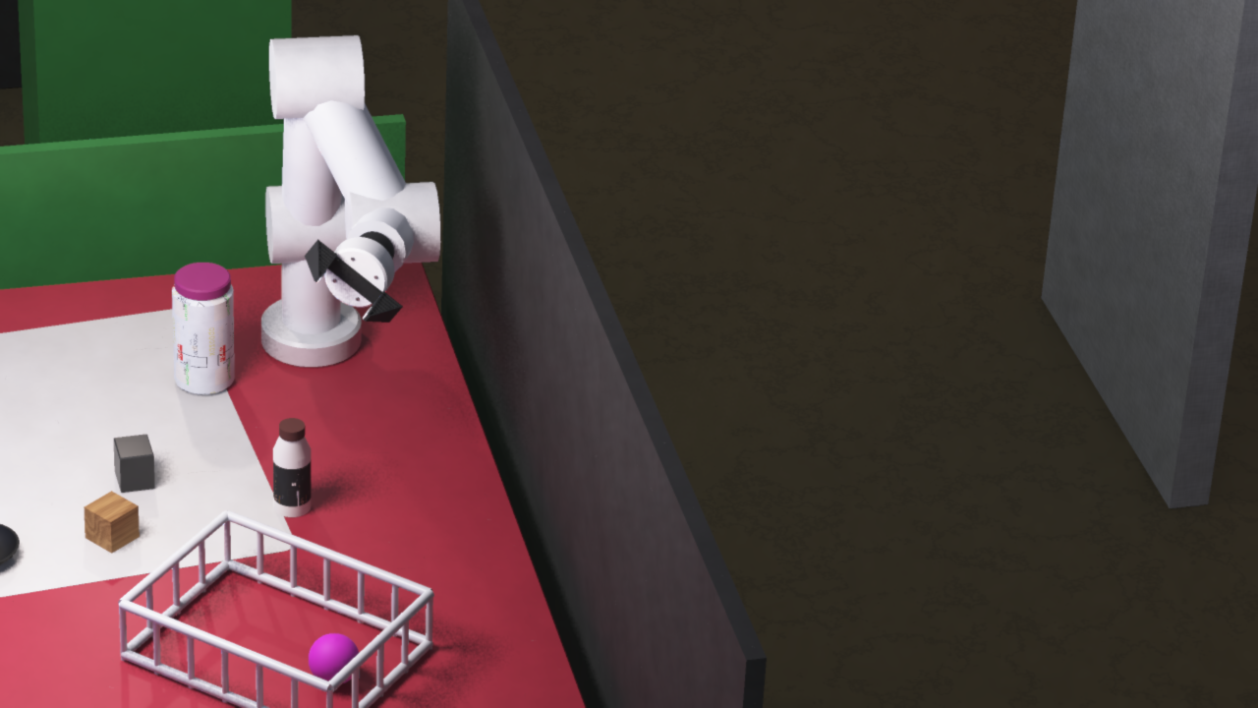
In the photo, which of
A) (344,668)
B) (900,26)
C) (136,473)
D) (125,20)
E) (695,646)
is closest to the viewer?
(695,646)

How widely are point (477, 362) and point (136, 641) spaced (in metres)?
0.754

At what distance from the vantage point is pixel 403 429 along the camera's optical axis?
15.340ft

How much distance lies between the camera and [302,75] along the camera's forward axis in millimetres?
4503

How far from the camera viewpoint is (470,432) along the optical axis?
4677 mm

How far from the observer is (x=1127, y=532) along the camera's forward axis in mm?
5996

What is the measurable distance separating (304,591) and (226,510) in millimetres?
127

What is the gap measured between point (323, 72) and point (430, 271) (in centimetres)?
204.2

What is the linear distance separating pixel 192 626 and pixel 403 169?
1083mm

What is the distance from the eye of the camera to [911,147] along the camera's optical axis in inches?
274.23

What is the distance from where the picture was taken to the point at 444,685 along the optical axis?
4261 mm

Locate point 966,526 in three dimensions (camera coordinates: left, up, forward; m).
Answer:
(-0.523, -0.267, 5.990)

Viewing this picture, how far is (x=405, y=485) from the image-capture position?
4.578 metres

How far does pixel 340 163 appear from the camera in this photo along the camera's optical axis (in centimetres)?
453.6

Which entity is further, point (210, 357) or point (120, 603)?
point (210, 357)

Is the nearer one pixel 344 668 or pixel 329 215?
pixel 344 668

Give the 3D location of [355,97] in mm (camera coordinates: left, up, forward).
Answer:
(320, 300, 4523)
